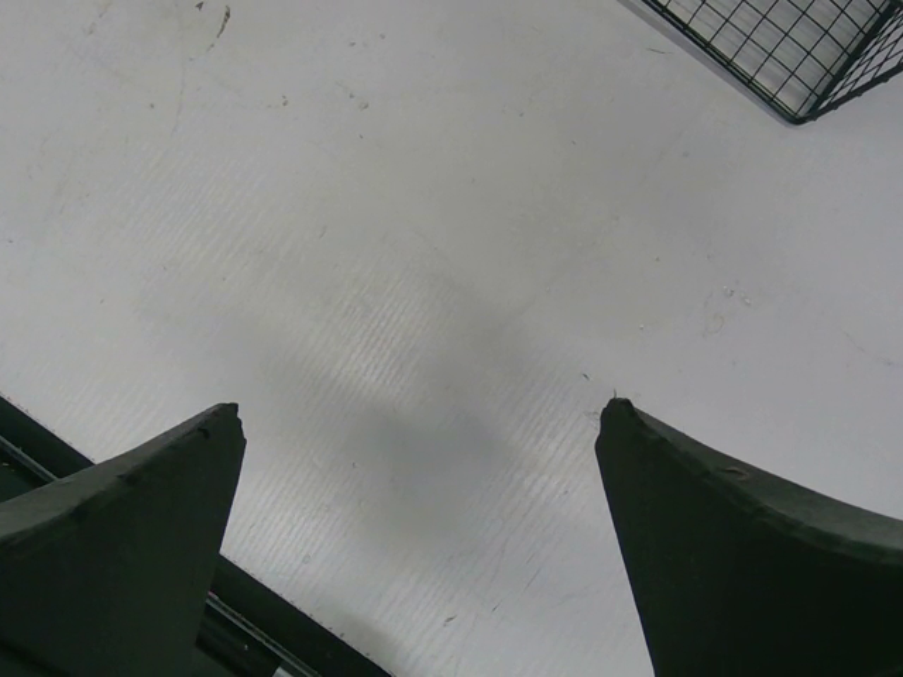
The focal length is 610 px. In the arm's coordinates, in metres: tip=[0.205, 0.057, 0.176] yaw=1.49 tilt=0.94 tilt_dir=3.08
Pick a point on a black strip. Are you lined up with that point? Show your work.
Black strip: at (292, 642)
Going straight down, the gripper lands at: (433, 396)
Gap right in the image ≈ -0.073 m
Gap up in the image ≈ -0.125 m
Image right, in the arm's axes = (cos(yaw), sin(yaw)) = (cos(1.49), sin(1.49)) = (0.081, 0.997)
Image up, in the arm's axes = (-sin(yaw), cos(yaw)) = (-0.997, 0.081)
Move = gap right * image right + gap up * image up = -0.073 * (0.081, 0.997) + (-0.125) * (-0.997, 0.081) = (0.119, -0.083) m
New position = tip + move = (0.205, 0.057) + (0.119, -0.083) = (0.324, -0.026) m
Distance to move = sqrt(0.119^2 + (-0.083)^2) = 0.145 m
Lined up (within 0.02 m)? 0.145 >= 0.02, so no
